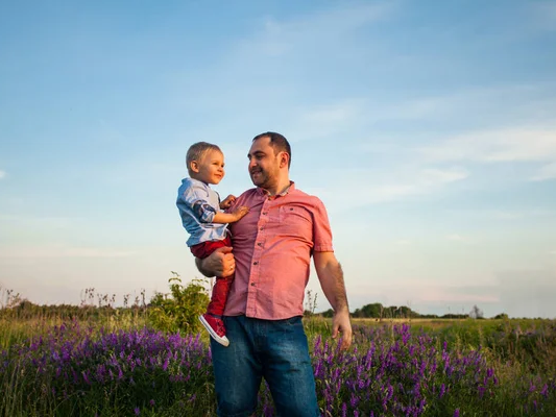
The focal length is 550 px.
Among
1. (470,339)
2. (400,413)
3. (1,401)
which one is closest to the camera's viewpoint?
(400,413)

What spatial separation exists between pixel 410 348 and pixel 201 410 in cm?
239

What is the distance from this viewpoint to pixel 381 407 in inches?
178

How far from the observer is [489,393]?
5229mm

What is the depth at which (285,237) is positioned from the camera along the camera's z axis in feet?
11.6

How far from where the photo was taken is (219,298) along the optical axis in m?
3.48

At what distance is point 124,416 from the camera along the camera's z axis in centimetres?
464

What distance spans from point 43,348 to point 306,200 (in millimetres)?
5331

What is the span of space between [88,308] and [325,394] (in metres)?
8.95

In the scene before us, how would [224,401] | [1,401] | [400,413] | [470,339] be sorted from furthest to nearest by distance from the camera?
[470,339], [1,401], [400,413], [224,401]

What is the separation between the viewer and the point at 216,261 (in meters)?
3.44

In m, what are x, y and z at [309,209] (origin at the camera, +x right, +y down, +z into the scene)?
(0.21, 0.00, 3.67)

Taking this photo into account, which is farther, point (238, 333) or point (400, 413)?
point (400, 413)

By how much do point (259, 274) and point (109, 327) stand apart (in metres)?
7.18

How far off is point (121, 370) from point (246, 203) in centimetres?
242

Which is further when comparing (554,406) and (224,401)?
(554,406)

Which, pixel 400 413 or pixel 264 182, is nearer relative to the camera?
pixel 264 182

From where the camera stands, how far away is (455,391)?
5.12 metres

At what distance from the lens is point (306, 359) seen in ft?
11.1

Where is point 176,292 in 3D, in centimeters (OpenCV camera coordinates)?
(-182, 151, 1001)

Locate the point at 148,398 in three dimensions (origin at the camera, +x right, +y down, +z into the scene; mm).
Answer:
(-1135, 1670, 4875)

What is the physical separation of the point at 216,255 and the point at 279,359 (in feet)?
2.39

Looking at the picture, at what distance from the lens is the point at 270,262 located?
3.45 metres
